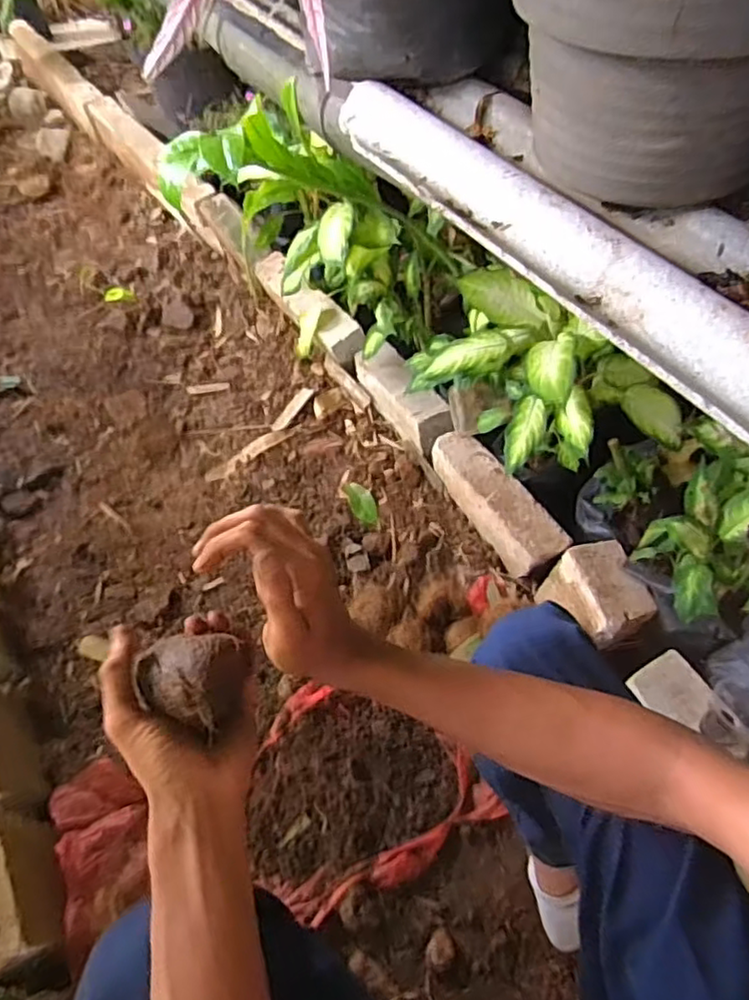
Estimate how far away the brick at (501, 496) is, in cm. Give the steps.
Opposite edges: (437, 438), (548, 564)
Real size ~ 29.5 cm
Apparent size = sqrt((548 - 437)**2 + (564 - 438)**2) = 168 px
Focal length ~ 650 px
Depth = focal length * real size / apparent size = 650 * 29.5 / 168 = 114.1 cm
